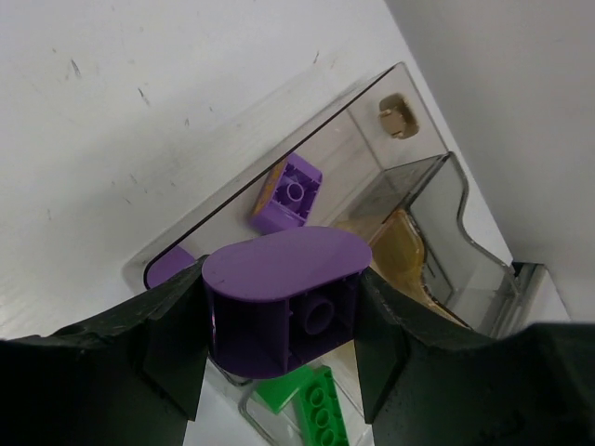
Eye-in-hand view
Estimate, in the real 3D scene, the distance from the spot at pixel [483, 353] to the spot at pixel [27, 213]. -> Roughly 21.2 cm
Any idea how far the spot at pixel [43, 253] is from the spot at pixel [265, 395]? -> Roughly 13.8 cm
How much farther from the camera is the spot at pixel [453, 103] than the spot at pixel [43, 253]? -> Roughly 24.0 cm
